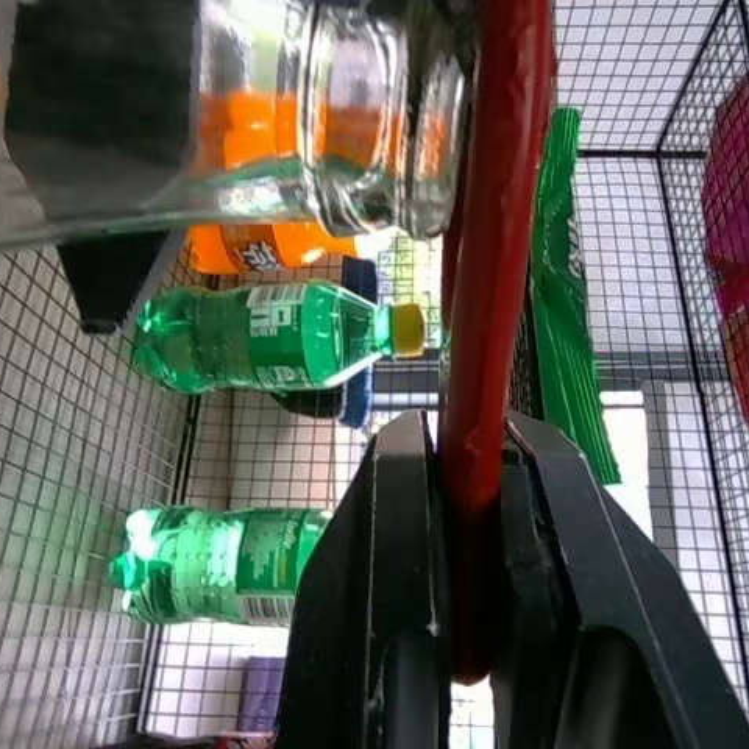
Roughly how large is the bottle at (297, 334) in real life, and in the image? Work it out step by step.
True size ≈ 14.3 cm
Opposite edges: (135, 344), (423, 328)
Apparent size = √((423 - 135)² + (344 - 328)²) = 288 px
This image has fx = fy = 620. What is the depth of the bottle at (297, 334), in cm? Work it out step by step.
Distance from the camera = focal length × true size / apparent size = 620 × 14.3 / 288 = 30.8 cm
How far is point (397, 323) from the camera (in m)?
0.32
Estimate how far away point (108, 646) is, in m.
0.30
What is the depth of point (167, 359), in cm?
29.9
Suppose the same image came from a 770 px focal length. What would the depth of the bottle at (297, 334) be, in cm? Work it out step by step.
Distance from the camera = focal length × true size / apparent size = 770 × 14.3 / 288 = 38.2 cm
